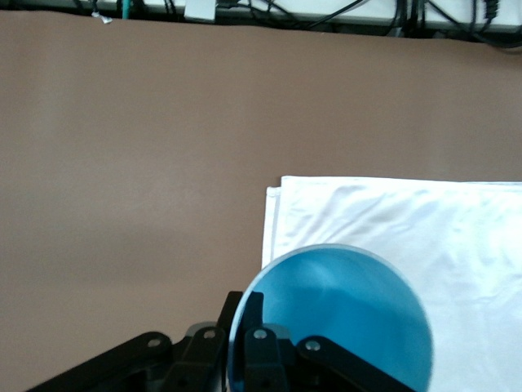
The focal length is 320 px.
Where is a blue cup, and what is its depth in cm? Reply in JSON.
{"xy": [339, 293], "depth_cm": 18.2}
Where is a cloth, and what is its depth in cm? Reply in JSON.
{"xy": [450, 234], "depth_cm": 40.8}
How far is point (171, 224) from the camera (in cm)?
40.3
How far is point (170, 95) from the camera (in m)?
0.41
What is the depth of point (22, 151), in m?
0.40
